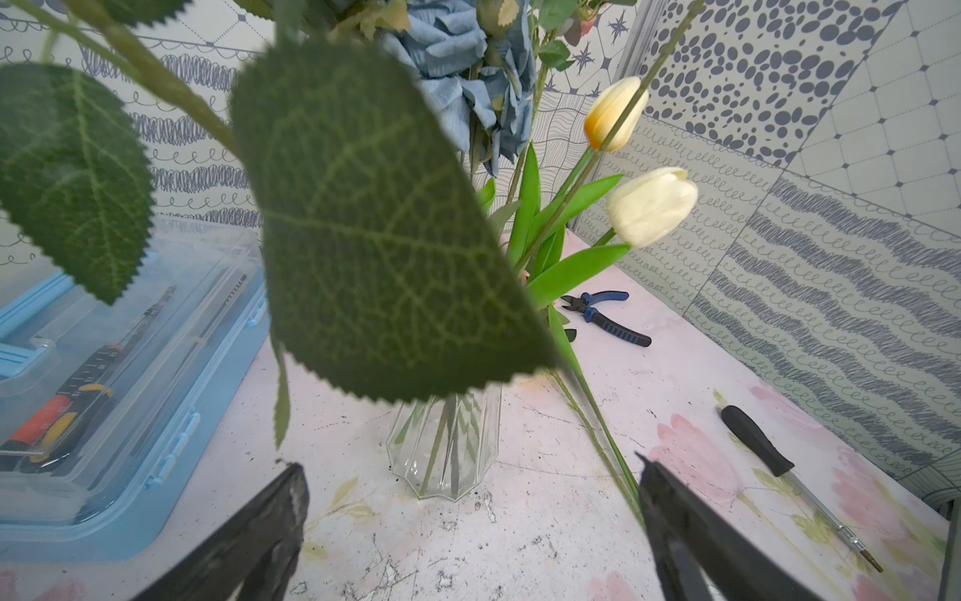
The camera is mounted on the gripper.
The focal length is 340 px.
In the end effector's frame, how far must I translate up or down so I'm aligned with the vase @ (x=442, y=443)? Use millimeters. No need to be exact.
down by 141
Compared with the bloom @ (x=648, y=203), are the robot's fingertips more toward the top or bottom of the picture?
bottom
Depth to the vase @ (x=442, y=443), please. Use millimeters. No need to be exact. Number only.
277
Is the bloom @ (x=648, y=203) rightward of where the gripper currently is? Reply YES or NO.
YES
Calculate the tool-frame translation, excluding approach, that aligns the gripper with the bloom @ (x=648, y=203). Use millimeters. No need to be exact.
right by 92; up by 47
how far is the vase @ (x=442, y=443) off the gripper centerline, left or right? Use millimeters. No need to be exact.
left by 26
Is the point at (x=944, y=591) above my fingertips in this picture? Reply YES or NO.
NO
